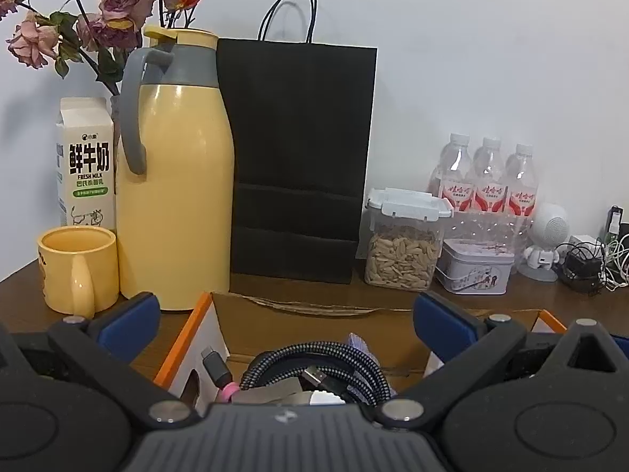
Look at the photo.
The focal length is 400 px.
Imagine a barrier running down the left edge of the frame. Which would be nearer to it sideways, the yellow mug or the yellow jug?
the yellow mug
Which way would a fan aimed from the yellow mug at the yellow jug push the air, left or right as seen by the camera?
right
